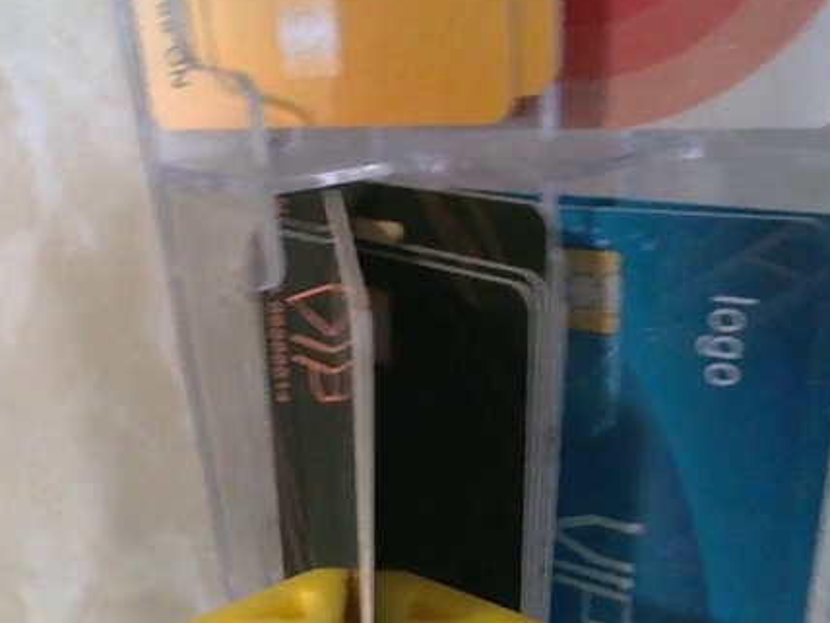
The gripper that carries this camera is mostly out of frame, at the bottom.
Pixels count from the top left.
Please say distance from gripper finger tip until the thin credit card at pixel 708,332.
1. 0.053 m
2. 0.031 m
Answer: 1. 0.053 m
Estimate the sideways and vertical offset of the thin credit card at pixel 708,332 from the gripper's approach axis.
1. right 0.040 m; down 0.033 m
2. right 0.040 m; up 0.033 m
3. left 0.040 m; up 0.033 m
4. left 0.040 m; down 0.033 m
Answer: 2. right 0.040 m; up 0.033 m
